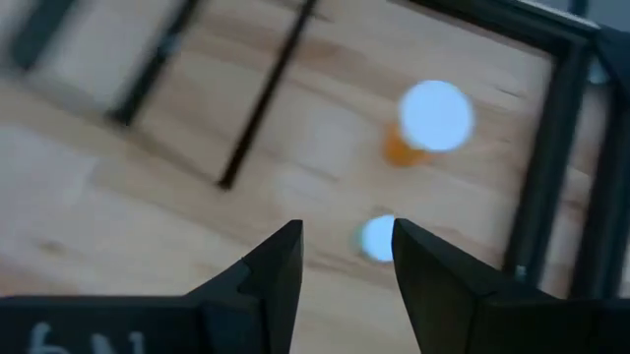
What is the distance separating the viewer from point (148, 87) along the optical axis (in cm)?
26.5

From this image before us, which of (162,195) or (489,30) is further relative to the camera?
(489,30)

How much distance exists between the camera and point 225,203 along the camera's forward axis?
0.247 metres

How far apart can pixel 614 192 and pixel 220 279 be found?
29.6cm

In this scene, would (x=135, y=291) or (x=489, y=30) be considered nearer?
(x=135, y=291)

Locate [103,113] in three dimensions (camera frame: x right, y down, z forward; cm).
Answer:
(-17.7, -5.4, 26.0)

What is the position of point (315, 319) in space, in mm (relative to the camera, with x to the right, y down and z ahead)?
(-2, 103, 232)

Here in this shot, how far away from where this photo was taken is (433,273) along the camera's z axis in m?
0.074

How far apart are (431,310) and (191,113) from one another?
243 millimetres

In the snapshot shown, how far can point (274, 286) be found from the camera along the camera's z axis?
0.063 meters

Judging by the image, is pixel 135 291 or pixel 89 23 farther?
pixel 89 23

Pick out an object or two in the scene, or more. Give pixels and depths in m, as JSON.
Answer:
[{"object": "orange bottle", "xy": [418, 133], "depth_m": 0.192}]

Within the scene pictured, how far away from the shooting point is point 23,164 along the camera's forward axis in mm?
251

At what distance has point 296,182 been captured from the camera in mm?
251

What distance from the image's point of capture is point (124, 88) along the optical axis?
0.869 feet

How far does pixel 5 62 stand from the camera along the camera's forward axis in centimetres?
26.8

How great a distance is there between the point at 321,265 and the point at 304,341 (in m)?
0.056

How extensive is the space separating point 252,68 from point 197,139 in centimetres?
7.6
